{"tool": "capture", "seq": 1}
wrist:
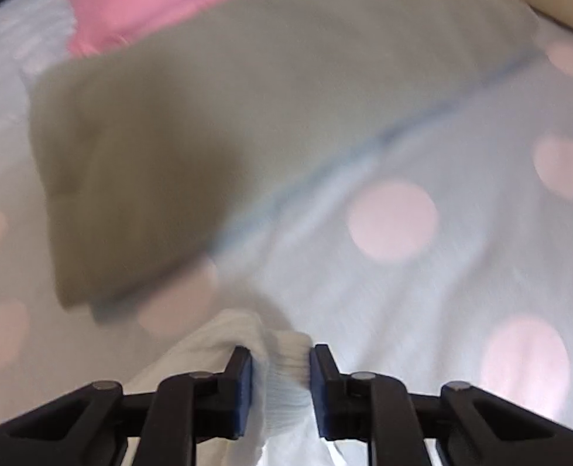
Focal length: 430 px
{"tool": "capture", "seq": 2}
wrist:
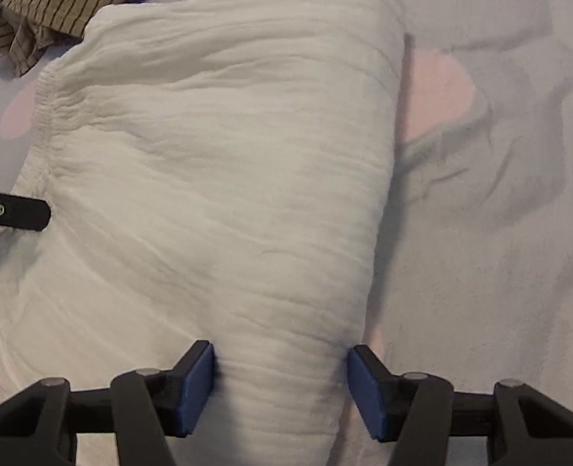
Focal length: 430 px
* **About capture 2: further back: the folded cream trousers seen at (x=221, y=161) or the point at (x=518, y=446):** the folded cream trousers seen at (x=221, y=161)
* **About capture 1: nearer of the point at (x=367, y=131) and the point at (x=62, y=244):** the point at (x=62, y=244)
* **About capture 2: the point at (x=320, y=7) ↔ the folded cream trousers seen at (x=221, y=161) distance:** 0.09 m
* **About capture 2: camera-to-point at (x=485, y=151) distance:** 0.19 m
